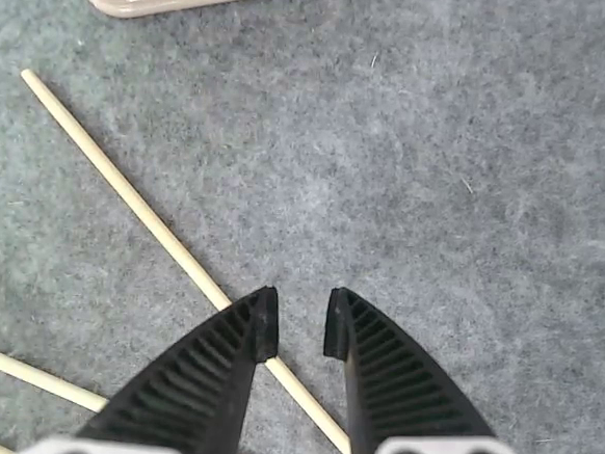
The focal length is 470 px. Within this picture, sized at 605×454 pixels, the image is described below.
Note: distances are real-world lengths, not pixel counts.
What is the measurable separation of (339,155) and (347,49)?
40 mm

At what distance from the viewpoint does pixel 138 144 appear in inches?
7.26

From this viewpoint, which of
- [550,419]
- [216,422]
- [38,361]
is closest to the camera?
[216,422]

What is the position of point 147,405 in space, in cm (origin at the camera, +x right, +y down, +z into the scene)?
(-2.8, 3.2, 8.6)

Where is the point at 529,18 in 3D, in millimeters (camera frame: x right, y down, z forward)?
(83, -76, 169)

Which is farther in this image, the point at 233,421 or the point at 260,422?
the point at 260,422

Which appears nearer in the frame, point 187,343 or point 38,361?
point 187,343

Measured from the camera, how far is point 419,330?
0.569 feet

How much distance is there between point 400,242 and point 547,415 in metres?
0.08

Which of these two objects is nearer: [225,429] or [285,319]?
[225,429]

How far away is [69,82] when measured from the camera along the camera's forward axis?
187mm

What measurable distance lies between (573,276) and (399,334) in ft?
0.31

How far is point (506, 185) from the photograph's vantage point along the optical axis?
170mm

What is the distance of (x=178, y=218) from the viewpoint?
183 millimetres

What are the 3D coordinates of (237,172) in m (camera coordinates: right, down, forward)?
(-0.025, -0.021, 0.180)

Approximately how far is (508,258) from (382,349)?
88 mm

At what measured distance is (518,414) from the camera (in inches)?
6.68

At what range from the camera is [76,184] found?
18.7 centimetres

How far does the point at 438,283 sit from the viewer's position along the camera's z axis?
173 mm

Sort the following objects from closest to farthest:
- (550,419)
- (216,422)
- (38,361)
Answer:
(216,422), (550,419), (38,361)

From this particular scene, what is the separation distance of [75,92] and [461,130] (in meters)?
0.15

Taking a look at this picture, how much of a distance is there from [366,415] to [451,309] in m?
0.10

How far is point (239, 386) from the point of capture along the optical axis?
0.332ft
